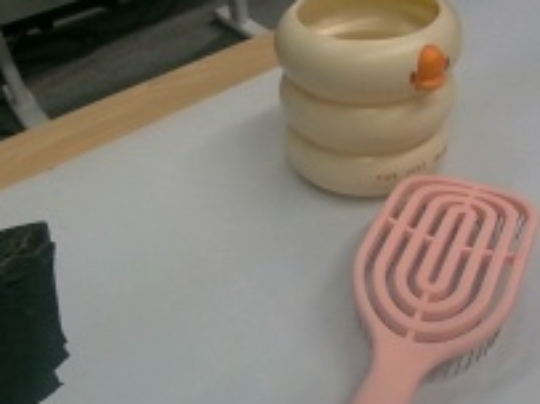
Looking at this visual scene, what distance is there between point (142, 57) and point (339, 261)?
68.08 inches

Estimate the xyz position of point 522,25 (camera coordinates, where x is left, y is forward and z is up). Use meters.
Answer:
(-0.219, 0.498, 0.153)

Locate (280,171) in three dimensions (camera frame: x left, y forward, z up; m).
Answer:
(-0.007, 0.377, 0.020)

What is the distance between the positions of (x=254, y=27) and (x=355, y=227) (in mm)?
1738

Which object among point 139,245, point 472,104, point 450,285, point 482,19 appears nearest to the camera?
point 450,285

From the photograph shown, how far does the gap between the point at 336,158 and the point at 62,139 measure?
0.245 m

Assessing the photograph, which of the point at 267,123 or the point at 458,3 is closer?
the point at 267,123

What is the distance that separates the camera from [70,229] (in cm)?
35.4

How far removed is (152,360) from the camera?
0.276 m

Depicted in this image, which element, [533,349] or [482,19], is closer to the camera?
[533,349]

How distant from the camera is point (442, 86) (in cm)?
31.2

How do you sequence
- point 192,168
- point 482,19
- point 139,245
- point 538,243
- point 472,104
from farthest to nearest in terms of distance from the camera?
1. point 482,19
2. point 472,104
3. point 192,168
4. point 139,245
5. point 538,243

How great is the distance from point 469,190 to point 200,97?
26.4cm

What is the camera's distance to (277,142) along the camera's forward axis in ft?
1.315

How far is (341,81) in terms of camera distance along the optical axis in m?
0.297

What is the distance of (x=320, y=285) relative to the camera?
300 mm

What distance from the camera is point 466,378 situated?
0.823 feet

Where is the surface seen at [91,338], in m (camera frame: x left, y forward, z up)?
(0.089, 0.289, -0.069)

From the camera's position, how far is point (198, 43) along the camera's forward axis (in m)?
1.948

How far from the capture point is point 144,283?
1.032 ft

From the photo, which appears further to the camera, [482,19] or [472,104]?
[482,19]

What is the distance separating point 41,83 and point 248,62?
4.879 feet

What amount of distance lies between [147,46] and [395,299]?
1859 millimetres
